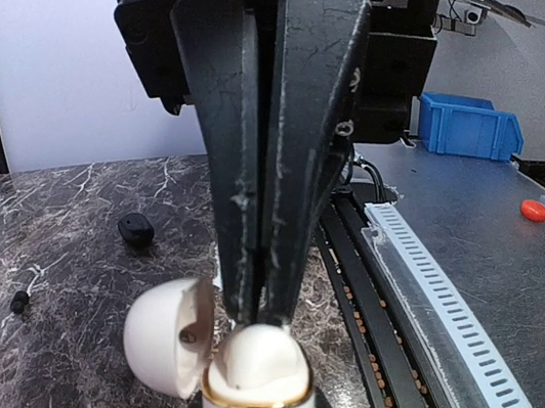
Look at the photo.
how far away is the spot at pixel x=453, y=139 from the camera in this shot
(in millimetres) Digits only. 683
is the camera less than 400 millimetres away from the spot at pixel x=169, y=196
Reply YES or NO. NO
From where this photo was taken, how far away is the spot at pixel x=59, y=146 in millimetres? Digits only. 746
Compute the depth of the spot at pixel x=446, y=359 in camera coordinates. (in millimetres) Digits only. 243
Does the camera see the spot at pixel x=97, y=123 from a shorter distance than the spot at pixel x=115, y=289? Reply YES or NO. NO
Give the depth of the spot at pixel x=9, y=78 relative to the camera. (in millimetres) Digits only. 651
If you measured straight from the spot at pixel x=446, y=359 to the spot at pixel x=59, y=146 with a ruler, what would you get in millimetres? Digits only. 873
